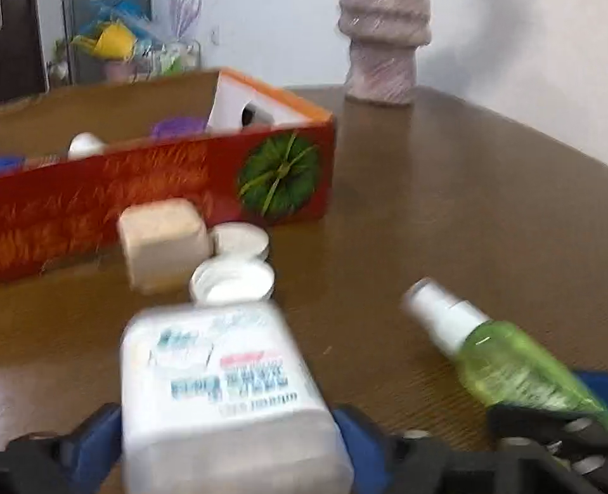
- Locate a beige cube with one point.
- (163, 248)
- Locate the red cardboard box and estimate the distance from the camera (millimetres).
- (80, 229), 239 millimeters
